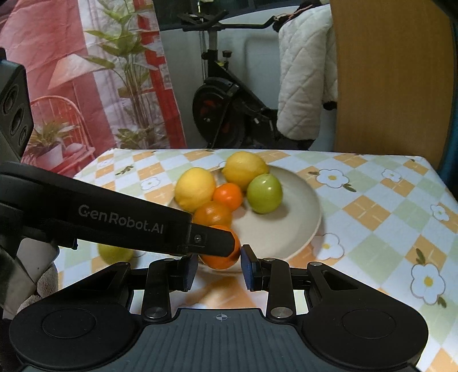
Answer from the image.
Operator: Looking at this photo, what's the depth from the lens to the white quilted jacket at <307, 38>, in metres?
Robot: Approx. 0.478 metres
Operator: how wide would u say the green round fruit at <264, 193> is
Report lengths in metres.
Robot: Approx. 0.045 metres
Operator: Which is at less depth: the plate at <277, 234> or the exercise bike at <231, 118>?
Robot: The plate
